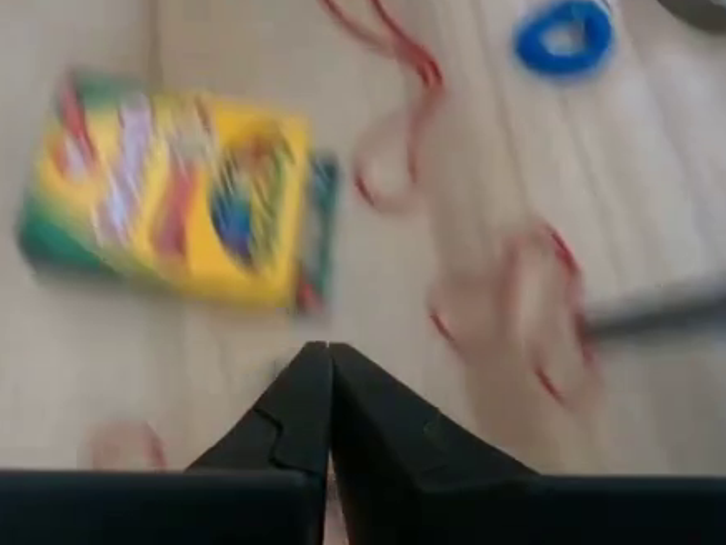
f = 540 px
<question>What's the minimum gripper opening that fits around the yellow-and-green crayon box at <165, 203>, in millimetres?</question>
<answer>About 97 mm, judging by the image.</answer>
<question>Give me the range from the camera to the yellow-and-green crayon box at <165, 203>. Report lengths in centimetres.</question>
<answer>The yellow-and-green crayon box at <165, 203> sits about 19 cm away.</answer>
